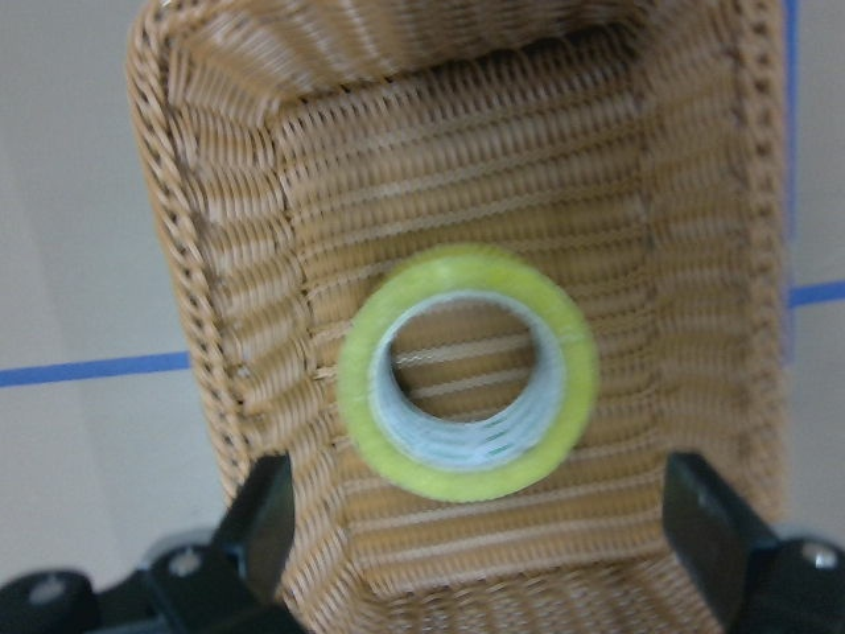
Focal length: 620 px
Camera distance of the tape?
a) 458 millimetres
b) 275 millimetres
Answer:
b)
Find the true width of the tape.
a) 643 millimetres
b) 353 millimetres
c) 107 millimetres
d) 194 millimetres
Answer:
c)
